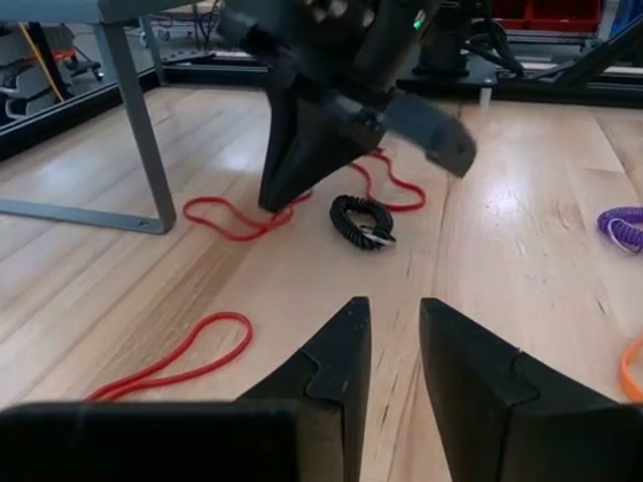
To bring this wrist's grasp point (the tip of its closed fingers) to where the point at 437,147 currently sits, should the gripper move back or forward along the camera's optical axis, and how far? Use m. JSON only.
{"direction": "forward", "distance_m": 0.082}

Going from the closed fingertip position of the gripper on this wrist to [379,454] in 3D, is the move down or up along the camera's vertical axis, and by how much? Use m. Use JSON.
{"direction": "down", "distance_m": 0.060}

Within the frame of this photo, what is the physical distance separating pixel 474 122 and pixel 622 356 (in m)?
0.298

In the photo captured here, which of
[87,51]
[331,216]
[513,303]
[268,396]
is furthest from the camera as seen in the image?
[87,51]

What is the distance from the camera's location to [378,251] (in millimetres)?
262

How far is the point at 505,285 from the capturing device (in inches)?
9.02

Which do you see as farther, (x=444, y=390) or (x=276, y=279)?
(x=276, y=279)

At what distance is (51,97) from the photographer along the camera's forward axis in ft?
8.131

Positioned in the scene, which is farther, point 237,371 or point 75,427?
point 237,371

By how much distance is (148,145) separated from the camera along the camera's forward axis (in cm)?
26.0

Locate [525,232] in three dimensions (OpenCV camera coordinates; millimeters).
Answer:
(131, -6, 268)

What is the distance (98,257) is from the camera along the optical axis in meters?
0.277

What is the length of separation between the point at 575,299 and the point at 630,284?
0.121 ft

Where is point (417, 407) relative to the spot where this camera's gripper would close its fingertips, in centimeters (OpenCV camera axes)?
(2.0, 4.8, 6.6)

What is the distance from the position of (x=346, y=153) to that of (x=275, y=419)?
0.238 m

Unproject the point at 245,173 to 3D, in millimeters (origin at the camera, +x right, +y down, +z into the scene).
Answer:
(-61, -55, 360)

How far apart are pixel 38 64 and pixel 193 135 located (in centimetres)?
252.5

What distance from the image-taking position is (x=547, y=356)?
189 millimetres

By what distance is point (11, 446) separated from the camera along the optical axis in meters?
0.037

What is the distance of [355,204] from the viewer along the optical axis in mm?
295

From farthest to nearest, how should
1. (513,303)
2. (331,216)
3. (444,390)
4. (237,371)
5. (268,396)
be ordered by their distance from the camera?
(331,216) → (513,303) → (237,371) → (444,390) → (268,396)

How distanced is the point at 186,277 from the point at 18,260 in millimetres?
112

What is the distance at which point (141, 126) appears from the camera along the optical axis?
10.01 inches

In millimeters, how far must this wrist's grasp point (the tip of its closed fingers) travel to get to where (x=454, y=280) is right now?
138

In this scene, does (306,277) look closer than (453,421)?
No

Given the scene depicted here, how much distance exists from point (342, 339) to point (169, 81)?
0.593m

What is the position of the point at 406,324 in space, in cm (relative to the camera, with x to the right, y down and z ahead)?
(4.2, 4.1, 21.2)
